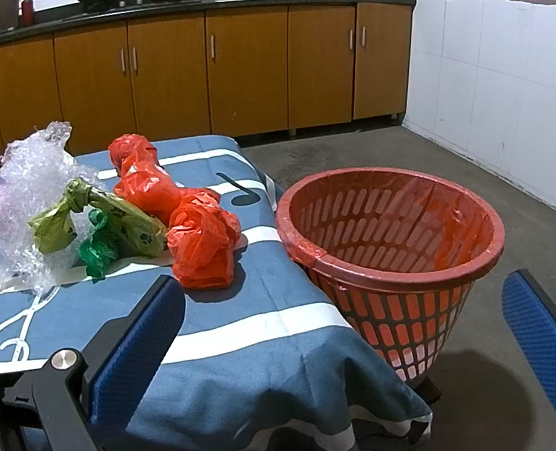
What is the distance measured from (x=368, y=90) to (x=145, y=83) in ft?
3.955

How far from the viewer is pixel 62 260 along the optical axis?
1.216ft

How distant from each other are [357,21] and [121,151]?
66.11 inches

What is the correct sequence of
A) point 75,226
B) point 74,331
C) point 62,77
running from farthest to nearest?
point 62,77 > point 75,226 > point 74,331

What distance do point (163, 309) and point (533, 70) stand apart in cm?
162.7

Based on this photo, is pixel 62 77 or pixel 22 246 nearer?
pixel 22 246

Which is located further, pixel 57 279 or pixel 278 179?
pixel 278 179

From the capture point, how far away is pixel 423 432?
0.389 metres

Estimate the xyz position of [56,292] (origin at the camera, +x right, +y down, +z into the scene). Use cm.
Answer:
(-23.4, 7.7, 34.9)

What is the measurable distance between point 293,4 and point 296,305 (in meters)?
1.742

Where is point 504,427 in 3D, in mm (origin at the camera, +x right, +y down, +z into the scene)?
(437, 446, 614)

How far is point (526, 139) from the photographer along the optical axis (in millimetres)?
1335

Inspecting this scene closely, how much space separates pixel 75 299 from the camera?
0.342m

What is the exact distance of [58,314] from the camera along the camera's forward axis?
12.69 inches

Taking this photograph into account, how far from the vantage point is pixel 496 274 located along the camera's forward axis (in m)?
1.024

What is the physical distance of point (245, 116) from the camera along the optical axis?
189.3 centimetres

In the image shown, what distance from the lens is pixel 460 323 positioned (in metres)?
0.887

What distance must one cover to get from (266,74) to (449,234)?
1528 mm

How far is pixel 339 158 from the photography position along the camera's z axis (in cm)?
182.8

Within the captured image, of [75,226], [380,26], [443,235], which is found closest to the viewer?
[75,226]

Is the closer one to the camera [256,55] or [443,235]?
[443,235]

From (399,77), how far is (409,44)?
0.202 metres

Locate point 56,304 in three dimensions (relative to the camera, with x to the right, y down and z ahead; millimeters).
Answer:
(-224, 86, 334)
